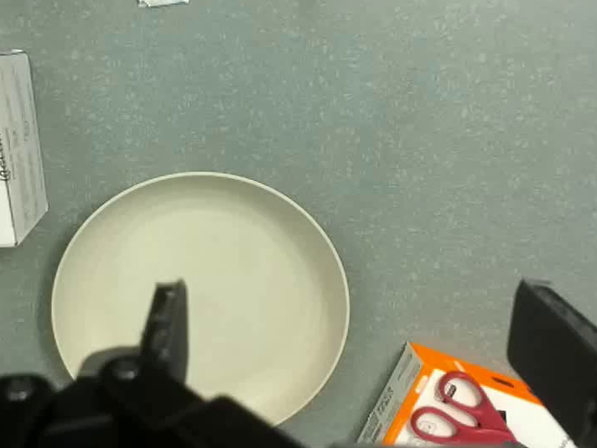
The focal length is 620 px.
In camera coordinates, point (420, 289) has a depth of 56.9 centimetres.
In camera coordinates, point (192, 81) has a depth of 48.8 centimetres.
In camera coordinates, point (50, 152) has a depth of 48.9 centimetres.
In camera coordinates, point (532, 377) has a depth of 15.7 centimetres.
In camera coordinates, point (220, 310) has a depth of 54.5 centimetres.
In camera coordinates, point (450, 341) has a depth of 58.9 centimetres.
